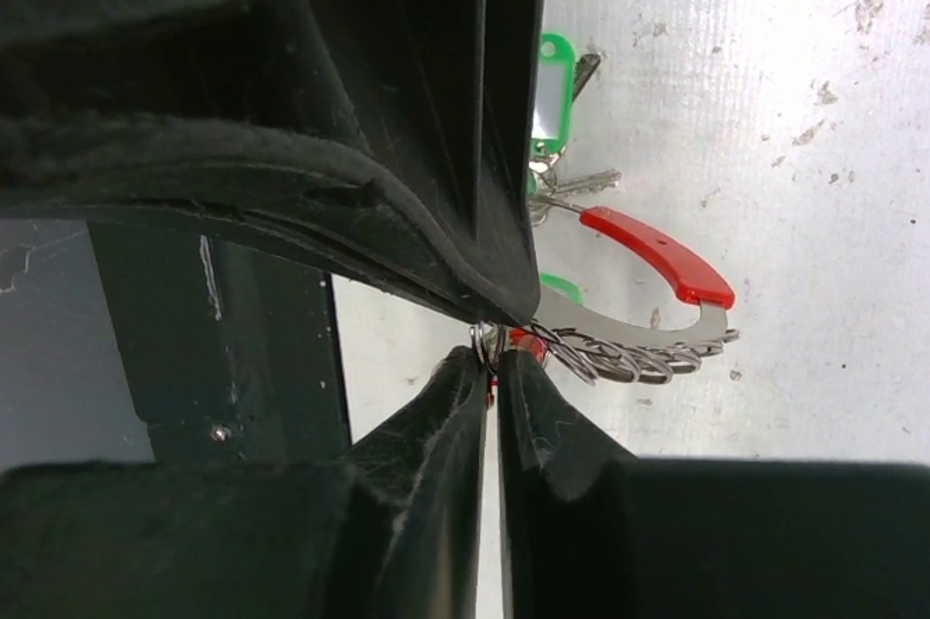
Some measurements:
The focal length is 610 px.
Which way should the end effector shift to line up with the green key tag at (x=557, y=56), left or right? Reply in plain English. The side of the gripper that the green key tag at (x=557, y=56) is on is the right.
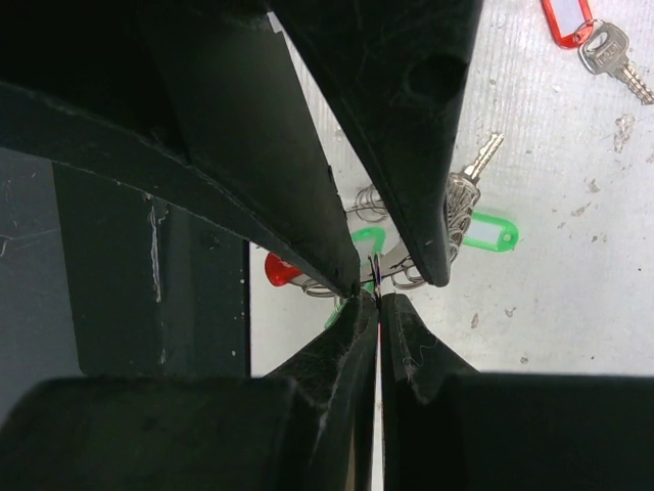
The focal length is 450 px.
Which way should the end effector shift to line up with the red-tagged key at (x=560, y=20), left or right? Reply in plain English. The side of the gripper that the red-tagged key at (x=560, y=20) is on is the right.
